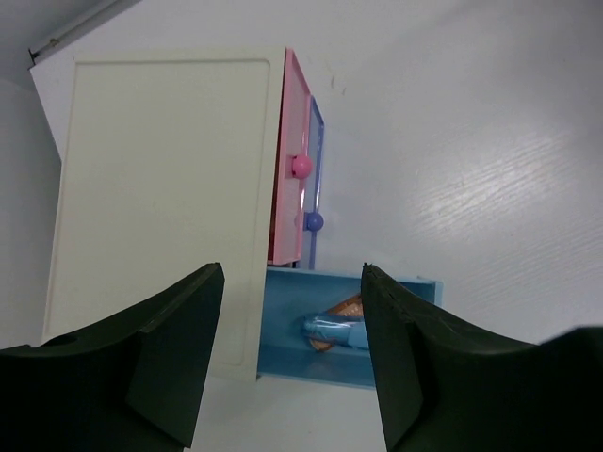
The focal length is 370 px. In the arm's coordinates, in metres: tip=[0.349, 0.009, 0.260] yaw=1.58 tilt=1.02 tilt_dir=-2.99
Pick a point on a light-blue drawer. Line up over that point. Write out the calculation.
Light-blue drawer: at (296, 294)
Where the gripper would land: (351, 273)
Error right in the image ≈ -0.036 m
Error up in the image ≈ -0.017 m
Image right, in the arm's axes = (cos(yaw), sin(yaw)) = (cos(1.58), sin(1.58)) = (-0.009, 1.000)
Image up, in the arm's axes = (-sin(yaw), cos(yaw)) = (-1.000, -0.009)
Move = error right × image right + error up × image up = -0.036 × (-0.009, 1.000) + (-0.017) × (-1.000, -0.009) = (0.017, -0.036) m
Target = tip + move = (0.349, 0.009) + (0.017, -0.036) = (0.366, -0.027) m
Distance to move = √(0.017² + (-0.036)²) = 0.040 m
Lined up already (within 0.02 m)? 0.040 ≥ 0.02, so no
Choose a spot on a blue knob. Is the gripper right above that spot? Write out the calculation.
Blue knob: at (315, 221)
Where the gripper would land: (351, 273)
Error right in the image ≈ -0.029 m
Error up in the image ≈ 0.050 m
Image right, in the arm's axes = (cos(yaw), sin(yaw)) = (cos(1.58), sin(1.58)) = (-0.009, 1.000)
Image up, in the arm's axes = (-sin(yaw), cos(yaw)) = (-1.000, -0.009)
Move = error right × image right + error up × image up = -0.029 × (-0.009, 1.000) + 0.050 × (-1.000, -0.009) = (-0.050, -0.029) m
Target = tip + move = (0.349, 0.009) + (-0.050, -0.029) = (0.299, -0.020) m
Distance to move = √((-0.050)² + (-0.029)²) = 0.058 m
Lined up (within 0.02 m)? 0.058 ≥ 0.02, so no
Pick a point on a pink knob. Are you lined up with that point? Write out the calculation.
Pink knob: at (302, 164)
Where the gripper would land: (351, 273)
Error right in the image ≈ -0.021 m
Error up in the image ≈ 0.082 m
Image right, in the arm's axes = (cos(yaw), sin(yaw)) = (cos(1.58), sin(1.58)) = (-0.009, 1.000)
Image up, in the arm's axes = (-sin(yaw), cos(yaw)) = (-1.000, -0.009)
Move = error right × image right + error up × image up = -0.021 × (-0.009, 1.000) + 0.082 × (-1.000, -0.009) = (-0.082, -0.022) m
Target = tip + move = (0.349, 0.009) + (-0.082, -0.022) = (0.267, -0.013) m
Distance to move = √((-0.082)² + (-0.022)²) = 0.085 m
Lined up (within 0.02 m)? 0.085 ≥ 0.02, so no
